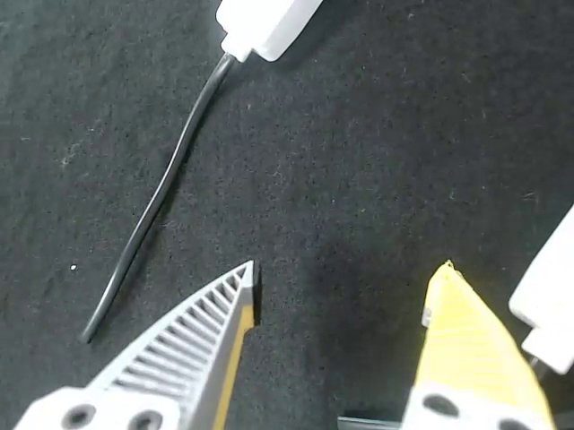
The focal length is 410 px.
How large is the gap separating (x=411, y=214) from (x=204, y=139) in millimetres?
92

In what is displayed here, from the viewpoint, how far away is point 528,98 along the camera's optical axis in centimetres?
14.5

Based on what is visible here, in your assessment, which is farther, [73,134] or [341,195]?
[73,134]

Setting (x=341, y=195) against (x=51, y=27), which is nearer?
(x=341, y=195)

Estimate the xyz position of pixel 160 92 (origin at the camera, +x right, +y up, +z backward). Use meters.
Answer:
(-0.054, 0.055, -0.192)

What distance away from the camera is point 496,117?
0.147 metres

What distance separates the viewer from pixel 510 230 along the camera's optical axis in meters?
0.138

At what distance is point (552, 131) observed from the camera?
14.1 cm

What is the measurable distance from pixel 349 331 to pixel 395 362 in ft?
0.060

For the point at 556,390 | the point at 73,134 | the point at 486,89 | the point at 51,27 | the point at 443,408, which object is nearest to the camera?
the point at 443,408

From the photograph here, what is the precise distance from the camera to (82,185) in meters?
0.193

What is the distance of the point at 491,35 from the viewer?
15.4cm

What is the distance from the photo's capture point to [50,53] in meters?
0.218

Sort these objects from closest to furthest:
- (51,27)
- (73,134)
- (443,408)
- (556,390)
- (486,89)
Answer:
1. (443,408)
2. (556,390)
3. (486,89)
4. (73,134)
5. (51,27)

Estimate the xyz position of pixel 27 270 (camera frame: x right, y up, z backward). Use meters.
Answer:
(-0.117, -0.029, -0.192)

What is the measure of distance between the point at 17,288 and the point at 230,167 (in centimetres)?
11.6

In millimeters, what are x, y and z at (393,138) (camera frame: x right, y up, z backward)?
(44, 27, -156)

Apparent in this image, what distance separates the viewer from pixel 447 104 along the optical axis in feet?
0.502

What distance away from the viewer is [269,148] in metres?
0.170

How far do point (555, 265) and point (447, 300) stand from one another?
1.51 inches

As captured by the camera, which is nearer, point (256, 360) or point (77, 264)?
point (256, 360)

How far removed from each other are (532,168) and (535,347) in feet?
0.197
